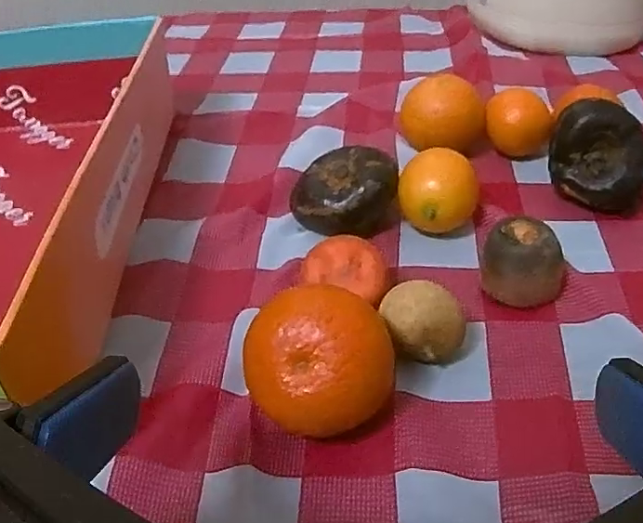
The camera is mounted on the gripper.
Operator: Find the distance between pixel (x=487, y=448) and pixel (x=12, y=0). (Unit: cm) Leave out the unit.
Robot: 56.6
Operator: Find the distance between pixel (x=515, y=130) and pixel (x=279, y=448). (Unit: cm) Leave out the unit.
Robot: 18.3
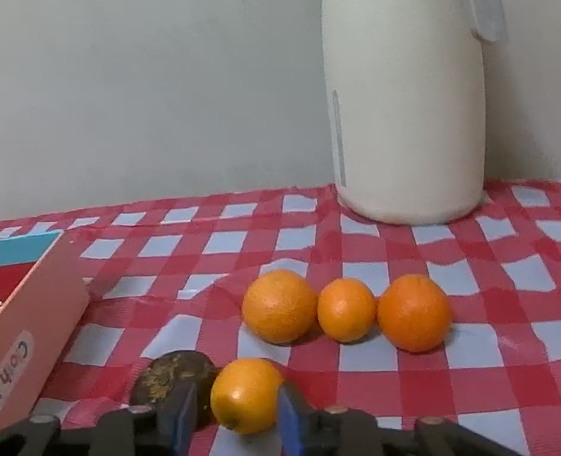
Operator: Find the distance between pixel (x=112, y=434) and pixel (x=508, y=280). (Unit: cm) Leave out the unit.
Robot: 25.1
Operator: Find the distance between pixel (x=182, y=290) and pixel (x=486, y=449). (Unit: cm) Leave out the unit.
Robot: 24.1
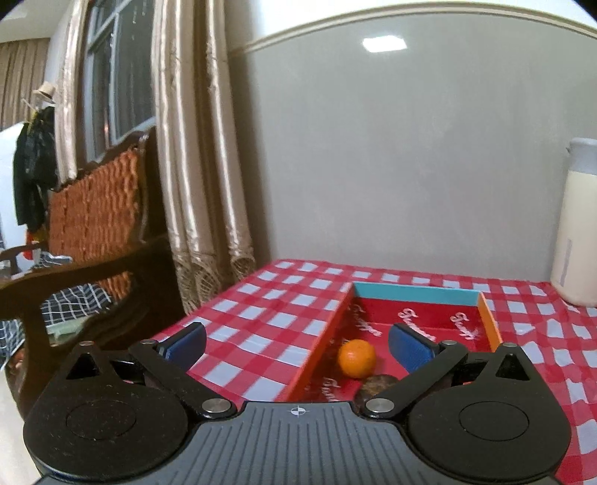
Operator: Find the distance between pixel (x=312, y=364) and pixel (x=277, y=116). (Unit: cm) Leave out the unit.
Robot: 54.9
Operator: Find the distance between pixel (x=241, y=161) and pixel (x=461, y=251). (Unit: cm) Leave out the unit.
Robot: 54.3
